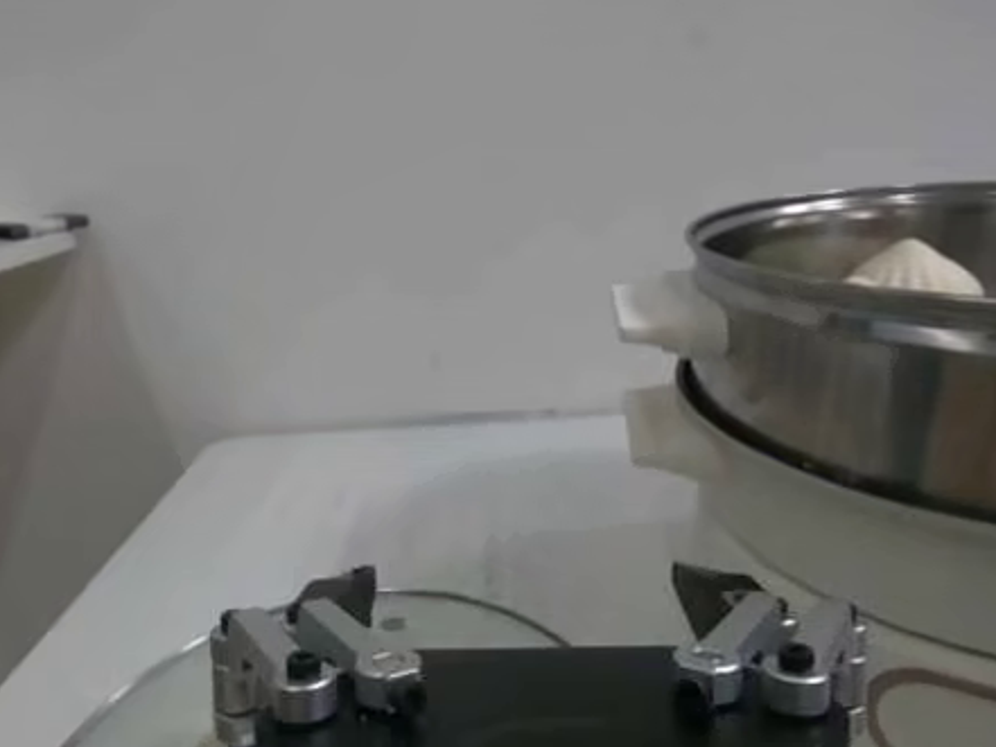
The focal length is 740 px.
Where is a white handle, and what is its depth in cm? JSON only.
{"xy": [669, 317], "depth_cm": 31.9}
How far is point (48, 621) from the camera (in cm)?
81.7
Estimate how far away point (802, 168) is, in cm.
62.5
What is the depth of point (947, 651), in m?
0.265
